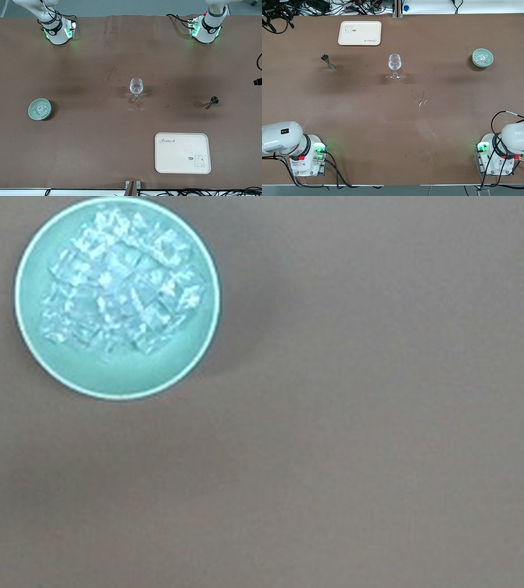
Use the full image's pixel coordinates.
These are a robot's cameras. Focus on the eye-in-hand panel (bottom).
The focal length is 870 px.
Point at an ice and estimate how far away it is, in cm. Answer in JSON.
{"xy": [121, 289], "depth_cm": 59.2}
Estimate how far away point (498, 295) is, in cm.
61.5
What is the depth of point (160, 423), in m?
0.631
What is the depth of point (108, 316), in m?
0.595
